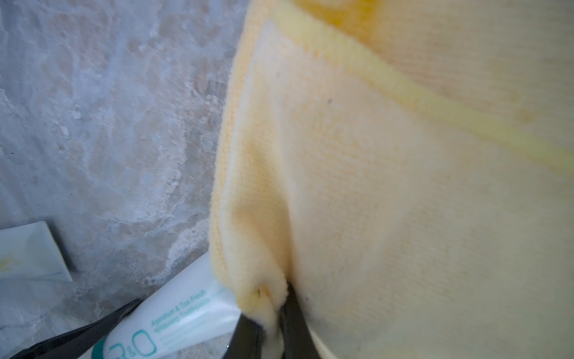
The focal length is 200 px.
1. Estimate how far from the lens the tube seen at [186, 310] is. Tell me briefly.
11.3 cm from the camera.
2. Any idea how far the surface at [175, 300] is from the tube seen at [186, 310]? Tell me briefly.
About 1.0 cm apart.
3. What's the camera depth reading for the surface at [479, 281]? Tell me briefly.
Roughly 7.9 cm from the viewpoint.
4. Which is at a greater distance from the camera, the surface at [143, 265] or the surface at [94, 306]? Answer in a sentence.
I think the surface at [94, 306].
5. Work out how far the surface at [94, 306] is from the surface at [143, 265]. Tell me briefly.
Around 8.7 cm, point to point.
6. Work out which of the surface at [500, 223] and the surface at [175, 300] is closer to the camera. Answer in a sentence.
The closer one is the surface at [500, 223].
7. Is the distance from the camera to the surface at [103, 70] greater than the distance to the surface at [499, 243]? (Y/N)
Y
